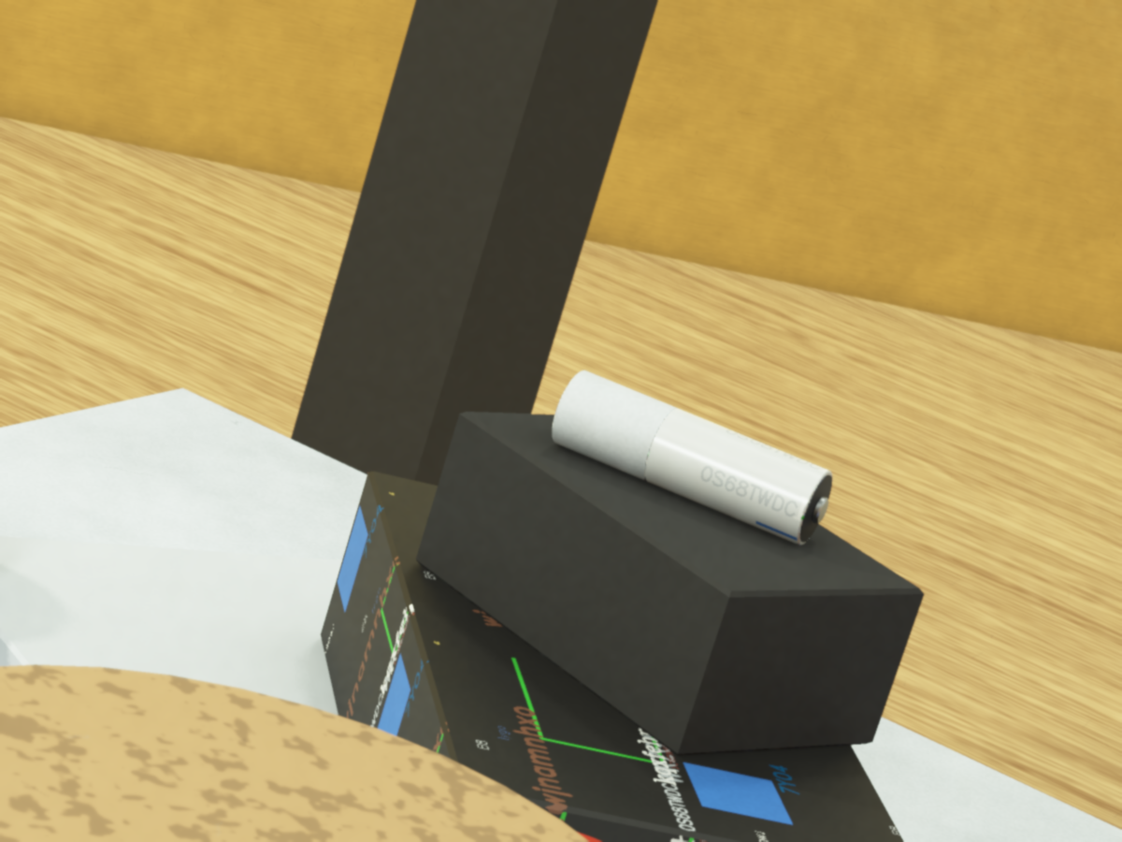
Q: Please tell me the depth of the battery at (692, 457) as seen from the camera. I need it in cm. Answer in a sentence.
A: From the lens, the battery at (692, 457) is about 59.7 centimeters away.
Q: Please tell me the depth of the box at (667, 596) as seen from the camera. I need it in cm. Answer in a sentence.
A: From the lens, the box at (667, 596) is about 57.4 centimeters away.
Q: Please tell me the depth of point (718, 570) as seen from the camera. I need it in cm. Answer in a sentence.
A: From the lens, point (718, 570) is about 57.2 centimeters away.
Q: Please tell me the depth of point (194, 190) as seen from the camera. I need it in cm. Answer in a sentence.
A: From the lens, point (194, 190) is about 358.2 centimeters away.
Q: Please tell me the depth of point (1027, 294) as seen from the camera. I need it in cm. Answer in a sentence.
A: From the lens, point (1027, 294) is about 407.5 centimeters away.
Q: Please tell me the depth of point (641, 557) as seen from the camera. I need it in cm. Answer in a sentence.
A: From the lens, point (641, 557) is about 57.9 centimeters away.
